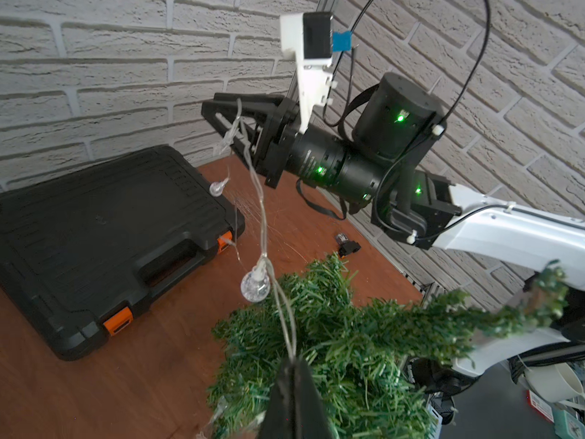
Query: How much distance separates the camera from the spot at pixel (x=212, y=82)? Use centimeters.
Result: Roughly 60 cm
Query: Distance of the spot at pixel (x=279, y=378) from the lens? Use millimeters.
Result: Roughly 80 mm
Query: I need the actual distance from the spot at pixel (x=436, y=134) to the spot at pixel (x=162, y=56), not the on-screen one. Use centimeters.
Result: Roughly 51 cm
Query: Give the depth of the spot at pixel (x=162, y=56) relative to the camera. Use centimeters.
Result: Roughly 48 cm
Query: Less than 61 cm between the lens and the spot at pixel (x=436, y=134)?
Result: Yes
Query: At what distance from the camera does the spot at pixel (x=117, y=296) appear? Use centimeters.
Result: Roughly 38 cm
